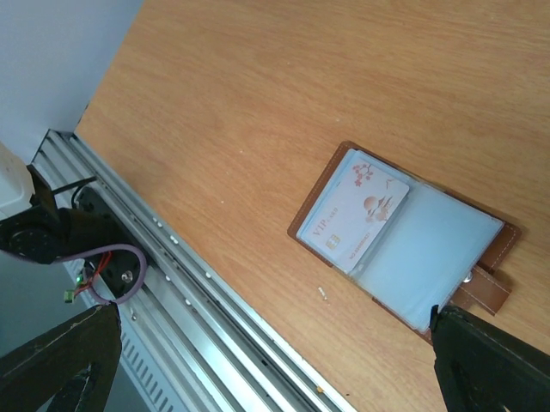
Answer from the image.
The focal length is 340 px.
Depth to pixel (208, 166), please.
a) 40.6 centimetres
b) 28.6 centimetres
a
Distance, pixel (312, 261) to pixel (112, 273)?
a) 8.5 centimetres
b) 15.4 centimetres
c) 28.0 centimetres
c
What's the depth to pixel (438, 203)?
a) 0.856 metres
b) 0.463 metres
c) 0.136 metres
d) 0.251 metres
d
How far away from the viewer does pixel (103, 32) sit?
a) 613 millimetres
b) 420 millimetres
a
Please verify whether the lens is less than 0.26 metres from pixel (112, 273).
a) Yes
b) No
b
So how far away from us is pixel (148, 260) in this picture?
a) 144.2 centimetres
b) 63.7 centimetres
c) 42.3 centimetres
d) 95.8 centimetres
c
